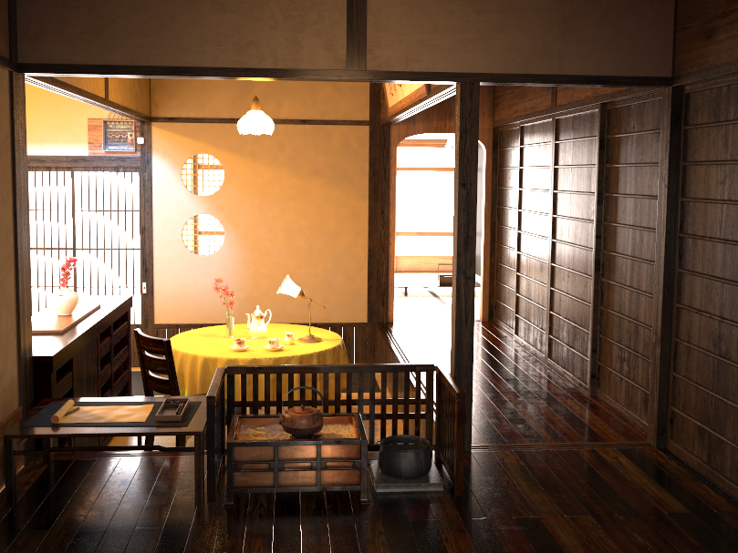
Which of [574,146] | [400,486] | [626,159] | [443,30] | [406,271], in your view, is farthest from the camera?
[406,271]

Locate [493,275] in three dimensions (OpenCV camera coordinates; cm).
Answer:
(129, -1, 836)

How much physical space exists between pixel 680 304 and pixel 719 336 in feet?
1.28

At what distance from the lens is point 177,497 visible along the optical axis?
3798 mm

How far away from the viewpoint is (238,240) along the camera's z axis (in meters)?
8.07

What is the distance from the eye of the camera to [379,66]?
418cm

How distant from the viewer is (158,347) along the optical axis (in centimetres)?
489

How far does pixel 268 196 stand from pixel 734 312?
200 inches

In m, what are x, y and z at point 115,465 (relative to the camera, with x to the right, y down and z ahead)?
(-1.31, 0.97, 4.21)

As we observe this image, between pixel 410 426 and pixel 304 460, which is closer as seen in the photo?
pixel 304 460

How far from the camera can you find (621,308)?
5.21 meters

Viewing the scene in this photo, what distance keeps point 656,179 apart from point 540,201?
2.05 meters

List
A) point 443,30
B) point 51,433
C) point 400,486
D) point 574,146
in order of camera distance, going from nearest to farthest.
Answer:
point 51,433 → point 400,486 → point 443,30 → point 574,146

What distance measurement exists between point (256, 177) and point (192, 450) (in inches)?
183

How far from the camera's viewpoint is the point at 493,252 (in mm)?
8336

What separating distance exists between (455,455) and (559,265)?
2.77 meters

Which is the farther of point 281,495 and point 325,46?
point 325,46

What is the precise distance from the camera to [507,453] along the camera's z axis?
14.6 ft

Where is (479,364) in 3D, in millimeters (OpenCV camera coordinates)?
(884, 707, 6511)

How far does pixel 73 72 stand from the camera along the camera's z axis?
4.03m

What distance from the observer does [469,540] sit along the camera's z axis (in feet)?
11.1

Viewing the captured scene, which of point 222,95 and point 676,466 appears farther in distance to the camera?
point 222,95

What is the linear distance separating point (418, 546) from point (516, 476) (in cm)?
96
